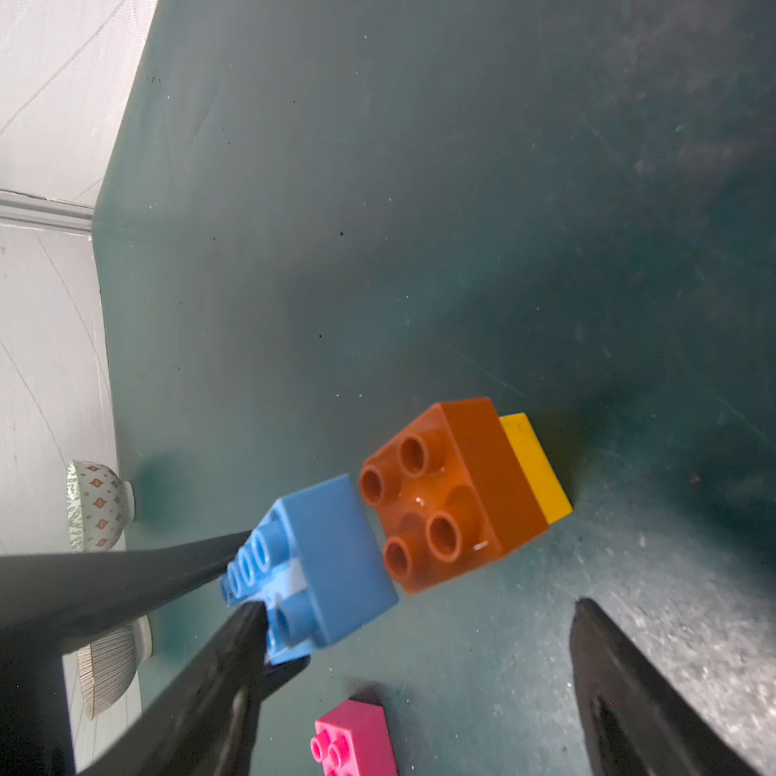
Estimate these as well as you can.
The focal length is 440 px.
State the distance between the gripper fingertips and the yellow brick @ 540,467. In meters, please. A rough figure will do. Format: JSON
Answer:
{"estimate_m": 0.06}
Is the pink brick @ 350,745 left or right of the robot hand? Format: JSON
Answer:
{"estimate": "left"}
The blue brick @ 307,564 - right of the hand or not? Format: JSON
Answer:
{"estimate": false}
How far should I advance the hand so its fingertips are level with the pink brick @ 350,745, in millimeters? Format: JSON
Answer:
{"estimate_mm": 40}
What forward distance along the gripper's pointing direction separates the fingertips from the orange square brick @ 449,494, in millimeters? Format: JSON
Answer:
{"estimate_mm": 9}
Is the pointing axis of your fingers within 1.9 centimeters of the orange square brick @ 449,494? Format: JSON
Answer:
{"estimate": false}
